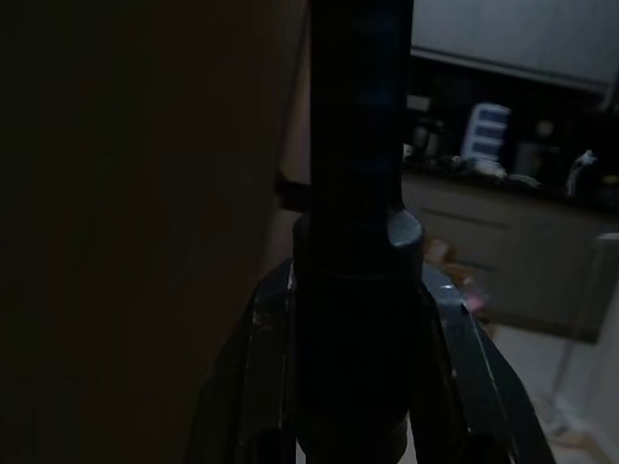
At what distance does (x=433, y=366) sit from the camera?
74mm

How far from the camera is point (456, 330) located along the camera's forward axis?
7.5 cm

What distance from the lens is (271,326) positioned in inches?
3.08

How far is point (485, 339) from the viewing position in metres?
0.075

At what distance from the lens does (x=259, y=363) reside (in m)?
0.072

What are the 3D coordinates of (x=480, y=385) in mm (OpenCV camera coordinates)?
(24, 21, 68)

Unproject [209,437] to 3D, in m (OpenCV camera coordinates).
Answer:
(-0.013, 0.027, 0.065)

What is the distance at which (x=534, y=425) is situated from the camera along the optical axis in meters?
0.065

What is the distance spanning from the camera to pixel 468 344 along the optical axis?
73 millimetres

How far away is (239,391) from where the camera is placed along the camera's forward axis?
0.225ft

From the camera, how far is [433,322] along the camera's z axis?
0.255 feet

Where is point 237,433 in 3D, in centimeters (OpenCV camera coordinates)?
(-0.9, 2.6, 6.5)
